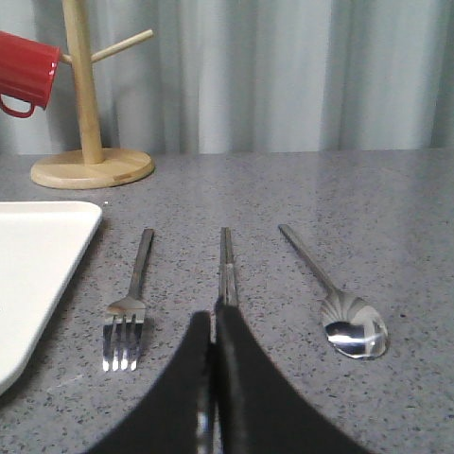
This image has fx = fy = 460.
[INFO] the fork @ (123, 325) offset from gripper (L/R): 5.2 centimeters to the left
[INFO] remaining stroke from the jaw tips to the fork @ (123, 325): 12.7 centimeters
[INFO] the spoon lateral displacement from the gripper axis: 8.1 centimeters to the right
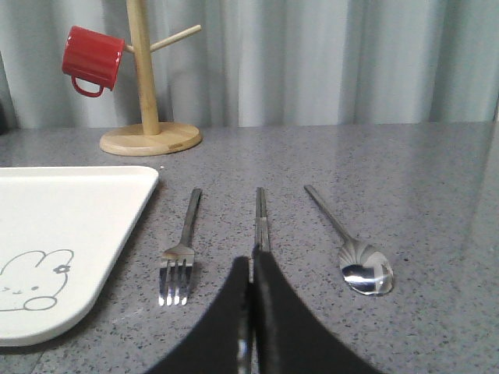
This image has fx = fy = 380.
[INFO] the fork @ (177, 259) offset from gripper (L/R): 5.3 centimeters to the left
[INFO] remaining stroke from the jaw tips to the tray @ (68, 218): 22.4 centimeters
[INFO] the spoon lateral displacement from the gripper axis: 8.0 centimeters to the right
